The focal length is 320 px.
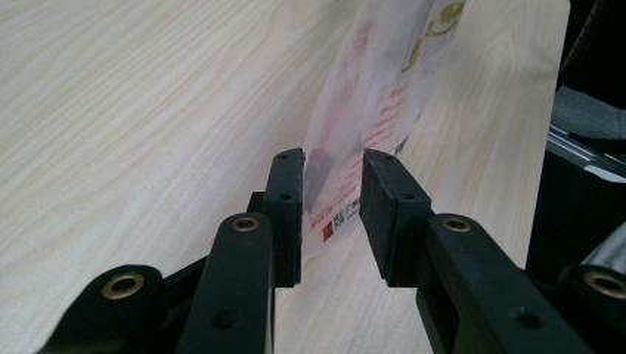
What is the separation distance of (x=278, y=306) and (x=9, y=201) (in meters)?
0.161

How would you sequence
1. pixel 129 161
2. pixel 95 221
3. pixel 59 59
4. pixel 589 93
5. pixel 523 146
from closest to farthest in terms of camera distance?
pixel 95 221 → pixel 129 161 → pixel 59 59 → pixel 523 146 → pixel 589 93

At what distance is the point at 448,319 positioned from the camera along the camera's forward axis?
0.068 metres

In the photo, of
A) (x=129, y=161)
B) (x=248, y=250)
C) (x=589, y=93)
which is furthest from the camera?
(x=589, y=93)

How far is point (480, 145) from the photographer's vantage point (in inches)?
10.17

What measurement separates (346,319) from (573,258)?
264mm

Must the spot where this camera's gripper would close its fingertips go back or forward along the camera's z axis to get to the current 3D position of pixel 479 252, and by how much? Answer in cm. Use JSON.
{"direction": "back", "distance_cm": 4.9}

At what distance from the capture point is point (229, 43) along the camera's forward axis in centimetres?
26.7

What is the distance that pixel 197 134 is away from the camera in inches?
8.61

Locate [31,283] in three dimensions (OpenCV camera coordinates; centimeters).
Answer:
(-14.2, 5.4, 16.0)

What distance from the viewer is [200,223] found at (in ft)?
0.622

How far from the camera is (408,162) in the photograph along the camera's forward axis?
23.7 centimetres

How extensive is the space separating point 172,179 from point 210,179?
23mm

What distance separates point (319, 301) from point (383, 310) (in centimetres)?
3.7

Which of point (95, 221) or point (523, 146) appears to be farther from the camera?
point (523, 146)

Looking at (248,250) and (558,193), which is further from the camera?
(558,193)

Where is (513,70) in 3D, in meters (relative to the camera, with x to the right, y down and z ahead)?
(0.199, -0.107, 0.316)

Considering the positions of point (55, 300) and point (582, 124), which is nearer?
point (55, 300)

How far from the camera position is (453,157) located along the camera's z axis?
248 millimetres

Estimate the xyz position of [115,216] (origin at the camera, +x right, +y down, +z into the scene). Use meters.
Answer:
(-0.114, 0.022, 0.183)

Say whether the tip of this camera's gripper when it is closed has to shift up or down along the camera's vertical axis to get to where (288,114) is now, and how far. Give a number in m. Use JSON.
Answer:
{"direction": "up", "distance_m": 0.055}

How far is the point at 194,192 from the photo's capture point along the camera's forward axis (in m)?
0.198

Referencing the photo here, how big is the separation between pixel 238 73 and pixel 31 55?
0.145m

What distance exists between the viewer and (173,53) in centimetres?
25.1

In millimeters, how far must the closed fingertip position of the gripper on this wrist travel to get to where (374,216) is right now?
20

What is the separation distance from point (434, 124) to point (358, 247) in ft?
0.422

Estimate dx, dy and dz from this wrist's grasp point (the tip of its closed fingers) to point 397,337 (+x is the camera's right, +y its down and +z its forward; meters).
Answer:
(0.037, 0.081, 0.063)
